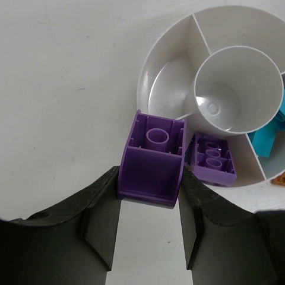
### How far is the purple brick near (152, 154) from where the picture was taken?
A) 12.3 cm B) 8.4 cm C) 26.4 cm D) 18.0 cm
A

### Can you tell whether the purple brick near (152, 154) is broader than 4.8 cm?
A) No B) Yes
A

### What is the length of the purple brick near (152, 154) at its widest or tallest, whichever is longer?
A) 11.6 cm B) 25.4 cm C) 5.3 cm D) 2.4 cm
C

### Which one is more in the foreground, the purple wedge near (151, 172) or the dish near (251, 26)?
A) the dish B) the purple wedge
B

